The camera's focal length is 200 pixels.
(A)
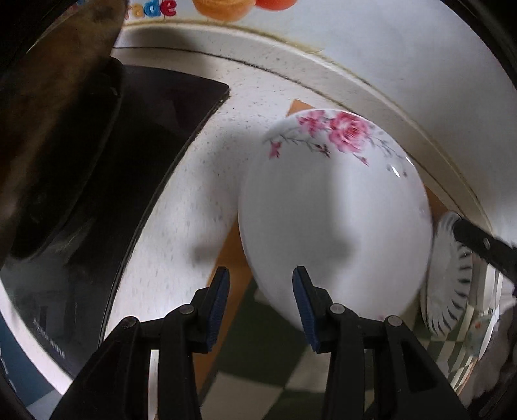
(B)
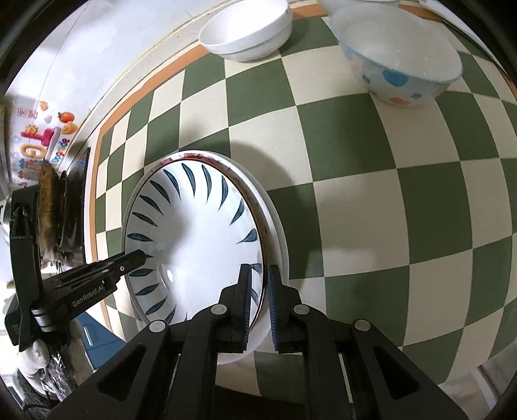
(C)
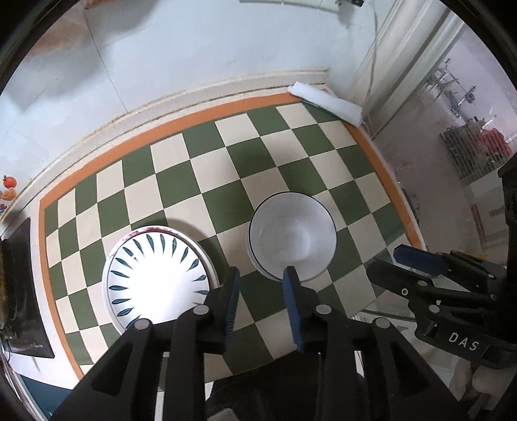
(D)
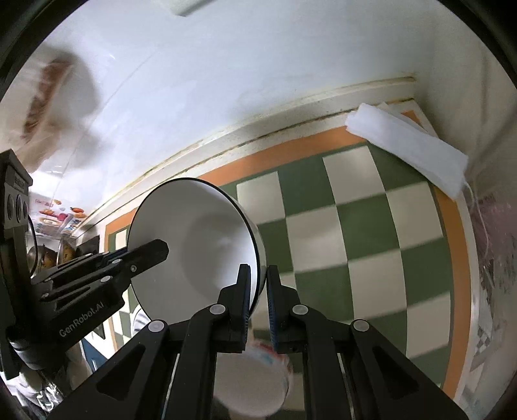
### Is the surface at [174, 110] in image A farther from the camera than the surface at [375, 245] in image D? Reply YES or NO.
NO

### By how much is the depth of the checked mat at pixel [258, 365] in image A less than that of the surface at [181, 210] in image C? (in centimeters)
19.7 cm

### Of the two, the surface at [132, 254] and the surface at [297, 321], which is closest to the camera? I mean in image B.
The surface at [297, 321]

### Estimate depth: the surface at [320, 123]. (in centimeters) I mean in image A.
~18.1 cm

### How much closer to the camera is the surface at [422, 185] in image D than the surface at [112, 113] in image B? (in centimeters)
14.1 cm

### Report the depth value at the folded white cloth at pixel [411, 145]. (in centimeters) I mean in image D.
~20.9 cm

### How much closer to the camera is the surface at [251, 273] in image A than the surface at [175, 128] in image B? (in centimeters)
6.5 cm

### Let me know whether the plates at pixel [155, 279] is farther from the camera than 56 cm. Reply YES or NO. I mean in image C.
NO

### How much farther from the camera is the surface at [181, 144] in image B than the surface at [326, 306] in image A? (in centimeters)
15.2 cm

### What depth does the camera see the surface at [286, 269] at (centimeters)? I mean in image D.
~27.7 cm

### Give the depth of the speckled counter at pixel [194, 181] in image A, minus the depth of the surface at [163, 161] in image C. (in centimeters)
-19.7 cm

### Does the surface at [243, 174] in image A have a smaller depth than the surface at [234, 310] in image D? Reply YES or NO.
NO

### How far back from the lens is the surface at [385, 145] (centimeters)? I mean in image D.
~23.3 cm

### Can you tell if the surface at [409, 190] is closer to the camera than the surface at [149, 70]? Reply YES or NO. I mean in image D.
NO

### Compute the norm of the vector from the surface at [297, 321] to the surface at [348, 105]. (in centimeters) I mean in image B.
~17.6 cm

